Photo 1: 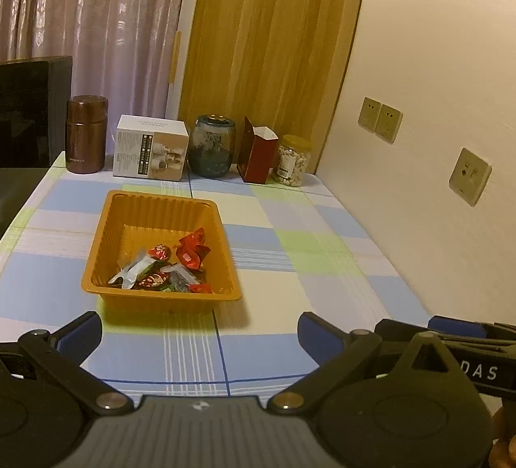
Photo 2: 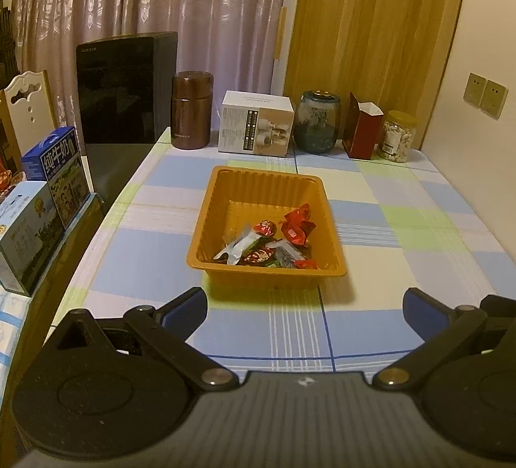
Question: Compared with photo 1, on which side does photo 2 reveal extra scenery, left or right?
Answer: left

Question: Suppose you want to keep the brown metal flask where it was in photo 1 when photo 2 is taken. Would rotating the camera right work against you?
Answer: no

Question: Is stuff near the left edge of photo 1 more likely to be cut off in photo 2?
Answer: no

